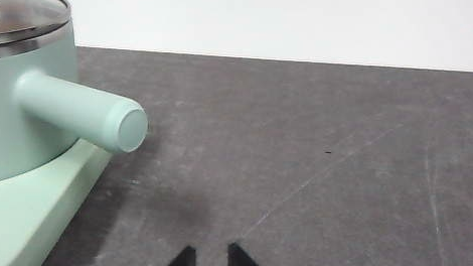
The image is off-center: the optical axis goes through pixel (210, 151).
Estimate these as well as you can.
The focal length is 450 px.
Compute the position of the handle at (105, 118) relative to the camera in centimeters. Axis convention: x forward, y left, z up.
Answer: (24.0, 5.6, 1.8)
